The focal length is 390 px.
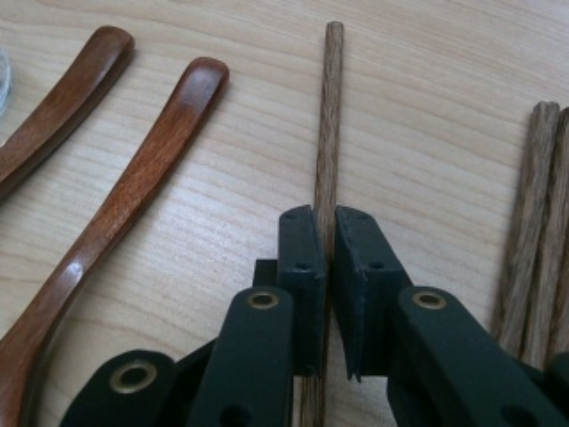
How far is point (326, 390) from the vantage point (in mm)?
89

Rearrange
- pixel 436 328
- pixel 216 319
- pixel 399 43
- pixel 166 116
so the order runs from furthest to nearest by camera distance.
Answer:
pixel 399 43 > pixel 166 116 > pixel 216 319 > pixel 436 328

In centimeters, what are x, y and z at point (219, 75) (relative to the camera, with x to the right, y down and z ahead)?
(-2.3, -4.8, 13.5)

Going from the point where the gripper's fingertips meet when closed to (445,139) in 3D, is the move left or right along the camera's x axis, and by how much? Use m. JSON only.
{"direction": "right", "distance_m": 0.045}

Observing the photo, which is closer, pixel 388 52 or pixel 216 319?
pixel 216 319

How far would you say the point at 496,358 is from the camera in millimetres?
54

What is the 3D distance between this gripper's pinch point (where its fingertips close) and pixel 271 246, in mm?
16

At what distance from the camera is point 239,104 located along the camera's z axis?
0.139 meters

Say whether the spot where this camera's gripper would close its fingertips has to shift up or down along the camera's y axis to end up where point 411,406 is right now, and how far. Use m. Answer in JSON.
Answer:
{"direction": "down", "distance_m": 0.027}

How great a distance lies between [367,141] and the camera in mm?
132

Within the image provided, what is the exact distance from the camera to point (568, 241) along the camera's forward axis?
0.363ft

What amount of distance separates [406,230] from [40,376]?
4.34 inches

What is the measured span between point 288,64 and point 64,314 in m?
0.111

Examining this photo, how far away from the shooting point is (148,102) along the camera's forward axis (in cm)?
13.9

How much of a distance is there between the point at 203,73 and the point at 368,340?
0.105 m

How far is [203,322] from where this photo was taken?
0.108 metres

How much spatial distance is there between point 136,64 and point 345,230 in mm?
110

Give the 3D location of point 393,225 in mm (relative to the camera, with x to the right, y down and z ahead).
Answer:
(34, 4, 120)

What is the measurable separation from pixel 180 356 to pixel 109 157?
2.75 inches

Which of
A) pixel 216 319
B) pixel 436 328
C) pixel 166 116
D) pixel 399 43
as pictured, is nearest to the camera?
pixel 436 328

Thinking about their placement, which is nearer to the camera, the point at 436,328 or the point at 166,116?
the point at 436,328

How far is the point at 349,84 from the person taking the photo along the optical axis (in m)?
0.142

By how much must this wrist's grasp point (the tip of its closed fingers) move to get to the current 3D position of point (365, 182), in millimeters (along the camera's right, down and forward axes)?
(16, -17, 13)

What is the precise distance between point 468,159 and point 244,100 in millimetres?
80

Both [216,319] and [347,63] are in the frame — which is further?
[347,63]

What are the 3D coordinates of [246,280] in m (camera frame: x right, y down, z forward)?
(-0.011, 0.019, 0.113)

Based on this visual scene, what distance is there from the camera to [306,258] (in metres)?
0.078
